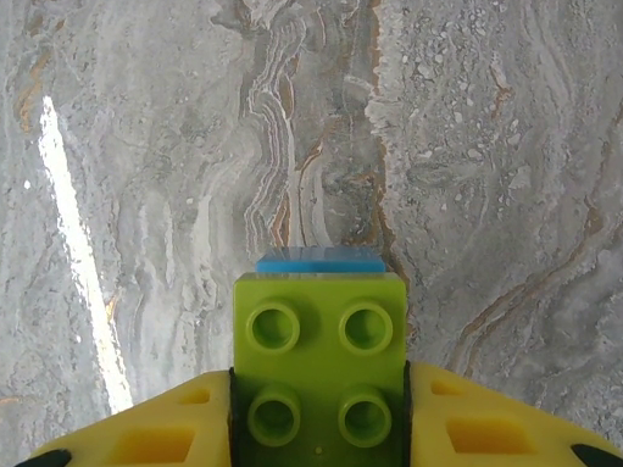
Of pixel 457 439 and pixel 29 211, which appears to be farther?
pixel 29 211

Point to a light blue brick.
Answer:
(322,266)

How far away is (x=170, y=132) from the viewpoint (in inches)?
7.50

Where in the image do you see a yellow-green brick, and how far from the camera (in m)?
[320, 373], 0.082 m

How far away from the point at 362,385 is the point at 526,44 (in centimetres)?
16.4

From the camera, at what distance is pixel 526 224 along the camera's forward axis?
19.0 centimetres

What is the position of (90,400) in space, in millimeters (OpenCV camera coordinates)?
(-91, 69, 199)

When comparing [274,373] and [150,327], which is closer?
[274,373]

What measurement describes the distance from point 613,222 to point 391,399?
0.154 metres

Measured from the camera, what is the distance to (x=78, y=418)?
0.654ft

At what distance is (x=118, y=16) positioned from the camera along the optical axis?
18.8 cm

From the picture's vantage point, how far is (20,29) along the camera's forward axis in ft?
0.620

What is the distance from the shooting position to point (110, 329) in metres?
0.196

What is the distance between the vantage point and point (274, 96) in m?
0.189

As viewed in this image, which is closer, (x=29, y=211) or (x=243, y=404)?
(x=243, y=404)

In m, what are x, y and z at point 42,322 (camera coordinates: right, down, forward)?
(-0.111, 0.037, 0.197)

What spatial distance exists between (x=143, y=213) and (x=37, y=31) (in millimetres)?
86

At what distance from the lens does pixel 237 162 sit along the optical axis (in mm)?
191

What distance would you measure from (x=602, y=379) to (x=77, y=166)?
0.230 meters
